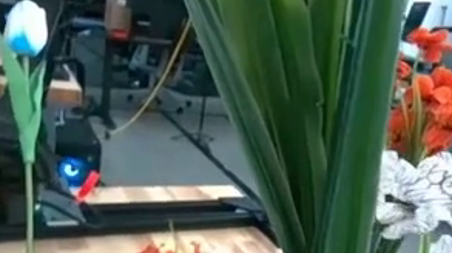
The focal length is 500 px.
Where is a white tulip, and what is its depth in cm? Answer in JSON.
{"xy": [25, 25], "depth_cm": 41.5}
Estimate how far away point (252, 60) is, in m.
0.09
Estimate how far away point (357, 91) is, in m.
0.08
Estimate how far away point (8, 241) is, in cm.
67.0
